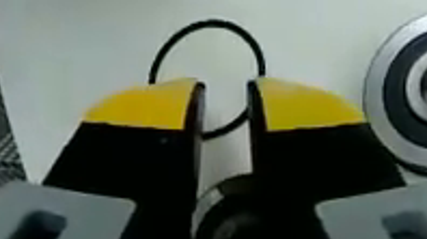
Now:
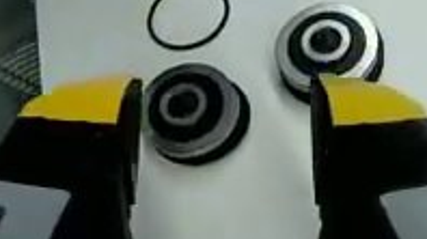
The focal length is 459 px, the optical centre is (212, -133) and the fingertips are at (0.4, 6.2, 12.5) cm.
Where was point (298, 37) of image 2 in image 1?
[399, 82]
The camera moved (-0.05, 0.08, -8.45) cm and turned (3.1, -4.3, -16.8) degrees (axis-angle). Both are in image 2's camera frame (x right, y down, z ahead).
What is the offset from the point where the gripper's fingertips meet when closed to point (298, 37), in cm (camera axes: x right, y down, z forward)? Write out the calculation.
Same point in image 1: (399, 82)
Lens distortion: too large to triangulate
Depth ≈ 17.3 cm
Right of the camera ≈ 3.4 cm
Down from the camera ≈ 6.8 cm
Offset = (right, down, depth) - fingertips = (3.4, 6.8, 17.3) - (0.4, 6.2, 12.5) = (3.0, 0.6, 4.8) cm
Between the fingers? no
